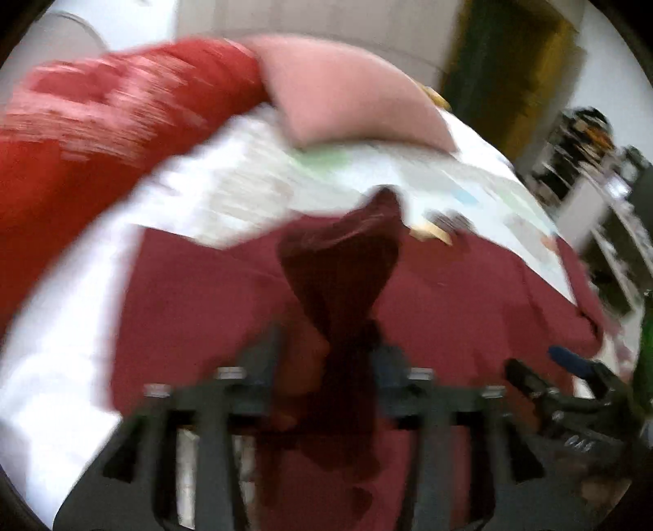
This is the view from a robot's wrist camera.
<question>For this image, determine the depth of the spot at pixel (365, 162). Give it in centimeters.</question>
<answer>35.7 centimeters</answer>
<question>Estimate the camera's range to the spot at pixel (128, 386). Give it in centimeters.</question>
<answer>11.7 centimeters</answer>
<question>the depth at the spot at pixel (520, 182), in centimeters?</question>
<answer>53.2 centimeters</answer>
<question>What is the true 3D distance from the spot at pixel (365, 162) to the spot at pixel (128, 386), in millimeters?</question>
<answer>392 millimeters</answer>
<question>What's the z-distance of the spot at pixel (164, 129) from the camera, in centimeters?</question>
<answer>24.8 centimeters</answer>
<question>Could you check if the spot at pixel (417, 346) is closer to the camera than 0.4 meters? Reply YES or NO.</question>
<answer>YES</answer>
